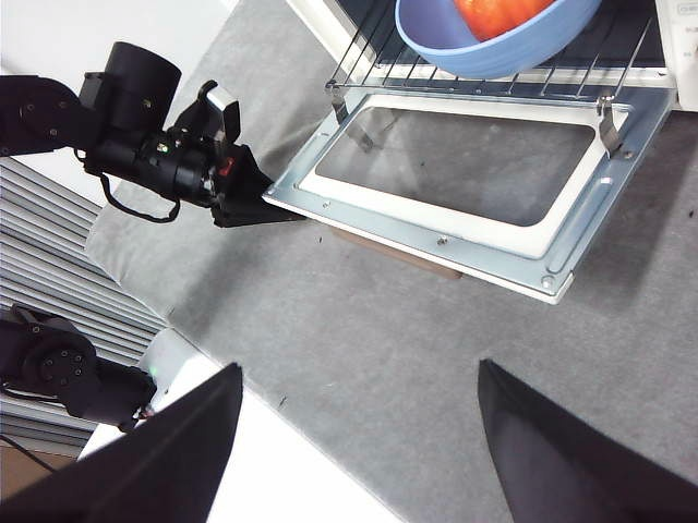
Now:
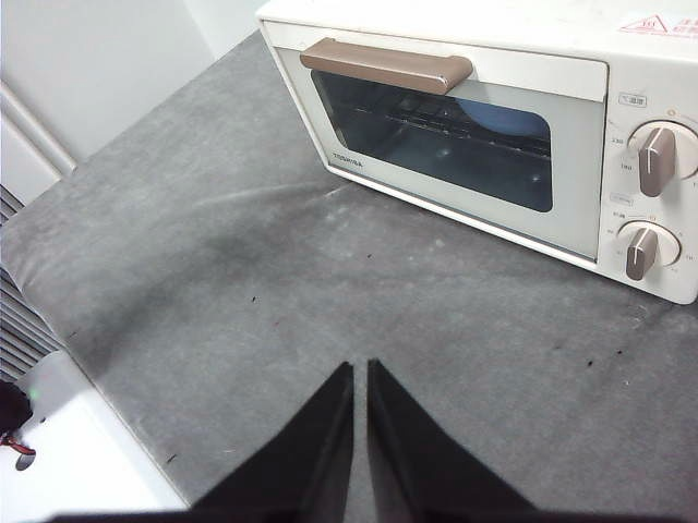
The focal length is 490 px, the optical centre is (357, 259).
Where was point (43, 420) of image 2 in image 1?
[166, 391]
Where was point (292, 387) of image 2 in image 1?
[376, 313]
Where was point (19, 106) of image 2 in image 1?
hidden
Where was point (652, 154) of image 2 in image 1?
out of view
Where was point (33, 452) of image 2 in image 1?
hidden
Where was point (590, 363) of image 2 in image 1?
[691, 214]
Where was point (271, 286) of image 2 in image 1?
hidden
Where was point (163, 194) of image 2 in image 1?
hidden
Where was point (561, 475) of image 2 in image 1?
[677, 339]
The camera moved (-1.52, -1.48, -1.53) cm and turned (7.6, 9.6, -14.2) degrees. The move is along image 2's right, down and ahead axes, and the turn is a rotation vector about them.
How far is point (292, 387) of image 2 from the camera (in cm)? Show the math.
Match in image 1: (376, 313)
Lens distortion: small
Without the rotation = (376, 313) rotated by (-7.6, -9.6, 14.2) degrees = (271, 373)
Disparity in x = 271 - 292 = -21 px
Pixels from centre = 271 - 357 = -86 px
Depth = (focal length · move right - pixels from centre · move ahead) / disparity = (490 · (-1.52) - (-86) · (-1.53)) / (-21) = (-744.8 - 131.58) / (-21) = -876.38 / (-21) = 41.7 cm
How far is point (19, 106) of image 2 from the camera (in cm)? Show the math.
Match in image 1: hidden, so can't triangulate
Depth ≈ 125.3 cm
